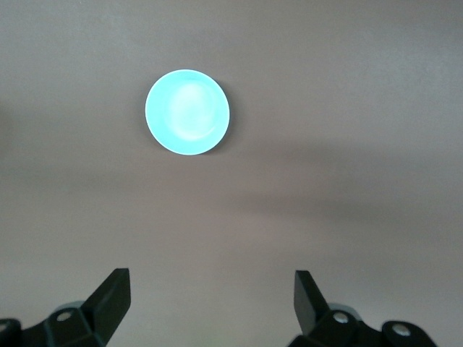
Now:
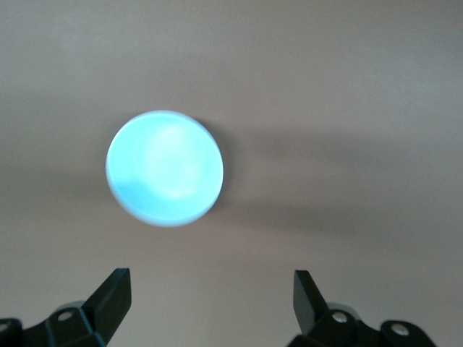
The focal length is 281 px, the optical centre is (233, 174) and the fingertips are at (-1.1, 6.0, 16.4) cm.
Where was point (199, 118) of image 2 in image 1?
[214, 78]
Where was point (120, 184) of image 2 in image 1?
[152, 124]
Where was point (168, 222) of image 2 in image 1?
[182, 152]
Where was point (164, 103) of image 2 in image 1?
[188, 65]
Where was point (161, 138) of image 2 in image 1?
[185, 92]
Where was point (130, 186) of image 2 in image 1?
[158, 126]
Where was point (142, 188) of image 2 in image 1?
[166, 129]
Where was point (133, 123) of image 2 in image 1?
[166, 78]
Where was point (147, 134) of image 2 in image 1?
[174, 88]
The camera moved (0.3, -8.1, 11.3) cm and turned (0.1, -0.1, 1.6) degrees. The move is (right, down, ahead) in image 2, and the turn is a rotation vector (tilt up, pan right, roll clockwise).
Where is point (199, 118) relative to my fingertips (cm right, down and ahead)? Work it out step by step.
Match in image 1: (214, 78)
Lens distortion: small
Corrected for the turn = (214, 78) rotated by (-0.1, 0.1, -1.6) degrees = (212, 79)
Shift in y = 79 - 118 = -39 px
Pixels from centre = 79 - 174 = -95 px
Depth = (focal length * move down - pixels from centre * move ahead) / shift = (281 * (-8.1) - (-95) * 11.3) / (-39) = (-2276.1 - (-1073.5)) / (-39) = -1202.6 / (-39) = 30.8 cm
Right of the camera = (x - centre x) * depth / focal length = (199 - 233) * 30.8 / 281 = -3.7 cm
Down from the camera = (y - centre y) * depth / focal length = (118 - 174) * 30.8 / 281 = -6.1 cm
From the fingertips = (right, down, depth) - fingertips = (-3.7, -6.1, 30.8) - (-1.1, 6.0, 16.4) = (-2.6, -12.1, 14.4) cm
Would closing now pinch that exact spot? no
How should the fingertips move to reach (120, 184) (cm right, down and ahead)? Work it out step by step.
Match in image 1: (152, 124)
Lens distortion: small
Corrected for the turn = (152, 124) rotated by (-0.1, 0.1, -1.6) degrees = (151, 127)
Shift in y = 127 - 184 = -57 px
Pixels from centre = 127 - 174 = -47 px
Depth = (focal length * move down - pixels from centre * move ahead) / shift = (281 * (-8.1) - (-47) * 11.3) / (-57) = (-2276.1 - (-531.1)) / (-57) = -1745 / (-57) = 30.6 cm
Right of the camera = (x - centre x) * depth / focal length = (120 - 233) * 30.6 / 281 = -12.3 cm
Down from the camera = (y - centre y) * depth / focal length = (184 - 174) * 30.6 / 281 = 1.1 cm
From the fingertips = (right, down, depth) - fingertips = (-12.3, 1.1, 30.6) - (-1.1, 6.0, 16.4) = (-11.2, -4.9, 14.2) cm
Would closing now pinch that exact spot? no
